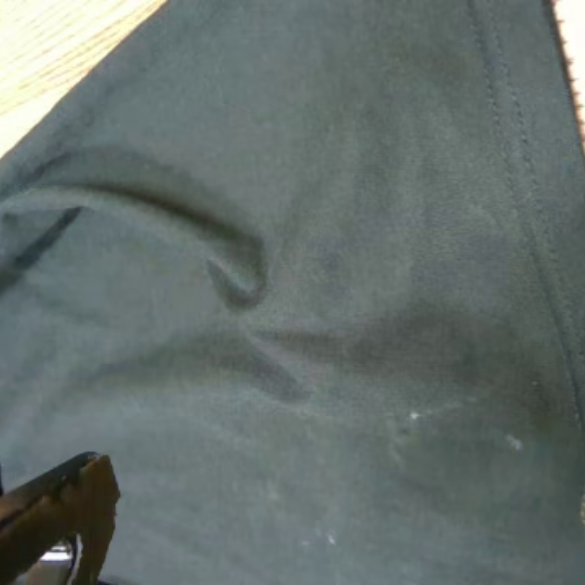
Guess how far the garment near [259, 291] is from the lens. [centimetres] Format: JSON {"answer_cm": 20.6}
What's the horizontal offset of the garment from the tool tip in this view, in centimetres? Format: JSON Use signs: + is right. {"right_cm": -3.6}
